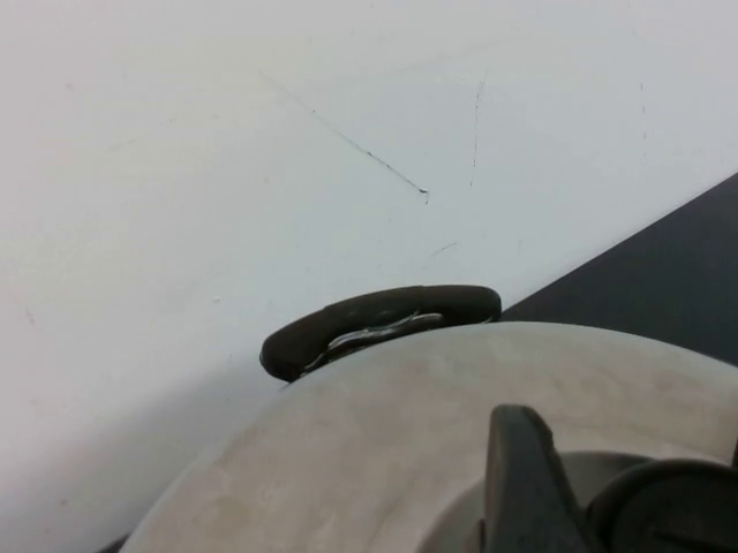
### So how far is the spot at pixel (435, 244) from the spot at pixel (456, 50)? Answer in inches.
4.6

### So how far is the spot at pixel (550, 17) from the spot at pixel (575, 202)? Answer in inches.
5.3

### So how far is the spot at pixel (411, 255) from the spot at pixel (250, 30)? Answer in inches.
6.5

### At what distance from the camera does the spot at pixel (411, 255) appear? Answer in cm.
43.1

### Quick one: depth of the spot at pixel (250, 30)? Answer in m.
0.324

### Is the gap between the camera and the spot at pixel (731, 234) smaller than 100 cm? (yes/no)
Yes.

